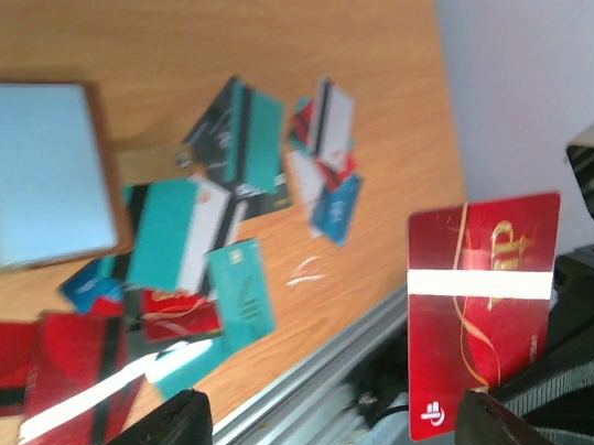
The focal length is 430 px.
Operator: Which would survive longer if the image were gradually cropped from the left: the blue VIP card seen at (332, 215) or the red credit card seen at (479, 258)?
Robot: the red credit card
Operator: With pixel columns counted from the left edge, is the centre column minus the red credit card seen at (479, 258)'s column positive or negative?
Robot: negative
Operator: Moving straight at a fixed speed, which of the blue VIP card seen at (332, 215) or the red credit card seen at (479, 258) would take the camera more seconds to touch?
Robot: the blue VIP card
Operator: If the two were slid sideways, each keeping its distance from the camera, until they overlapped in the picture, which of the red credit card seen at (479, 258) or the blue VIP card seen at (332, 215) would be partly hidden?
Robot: the blue VIP card
